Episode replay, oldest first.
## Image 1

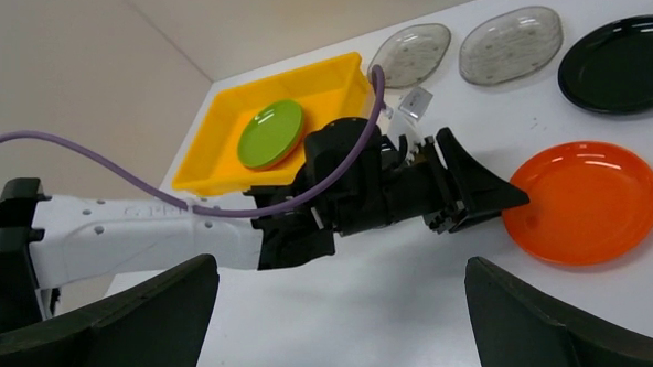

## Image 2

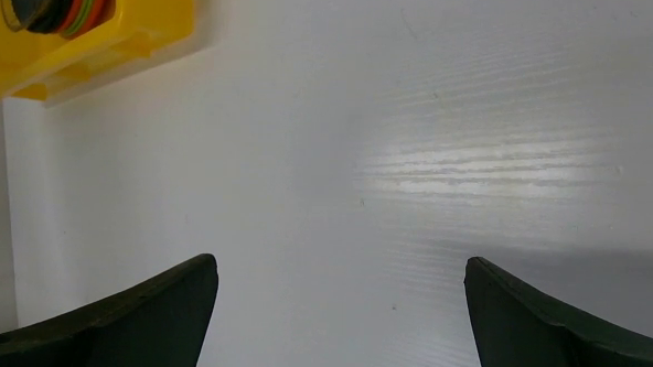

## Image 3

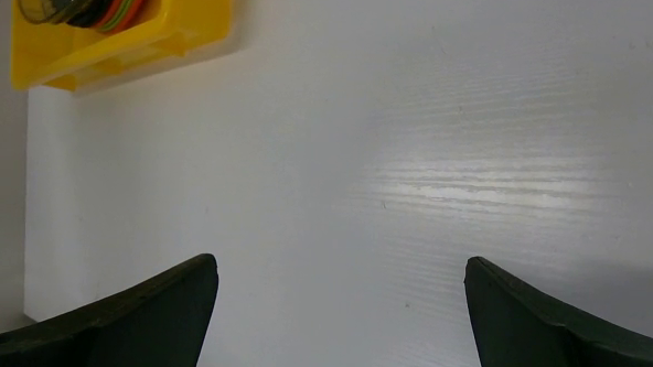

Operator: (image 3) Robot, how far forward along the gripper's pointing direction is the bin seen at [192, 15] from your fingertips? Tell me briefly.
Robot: Approx. 24.1 cm.
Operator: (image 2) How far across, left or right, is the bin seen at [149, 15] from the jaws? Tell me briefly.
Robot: Just about 14.4 cm to the left.
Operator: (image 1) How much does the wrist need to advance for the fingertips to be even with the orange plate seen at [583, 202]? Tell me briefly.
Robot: Looks like 22.2 cm.
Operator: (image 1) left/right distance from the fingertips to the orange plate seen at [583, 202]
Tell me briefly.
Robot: Best guess: 24.7 cm to the right.
